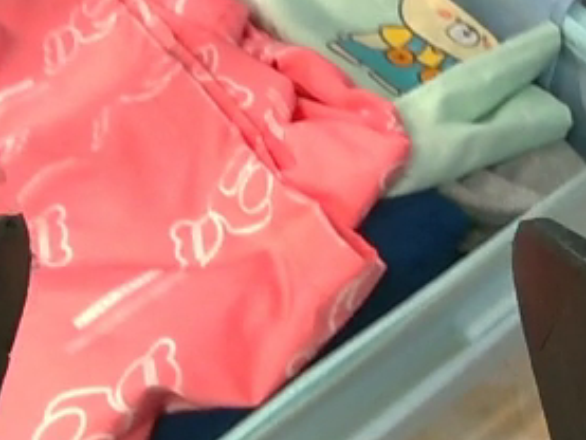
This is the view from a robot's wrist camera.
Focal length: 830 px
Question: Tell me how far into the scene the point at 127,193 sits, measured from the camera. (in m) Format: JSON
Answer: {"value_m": 0.393}

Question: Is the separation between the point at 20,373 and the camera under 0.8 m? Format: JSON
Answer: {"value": true}

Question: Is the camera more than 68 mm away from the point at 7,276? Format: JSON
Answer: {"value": true}

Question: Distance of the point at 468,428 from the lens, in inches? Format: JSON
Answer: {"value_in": 16.8}

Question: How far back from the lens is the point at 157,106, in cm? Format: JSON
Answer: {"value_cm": 40.8}

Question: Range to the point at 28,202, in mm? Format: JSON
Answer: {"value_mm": 408}

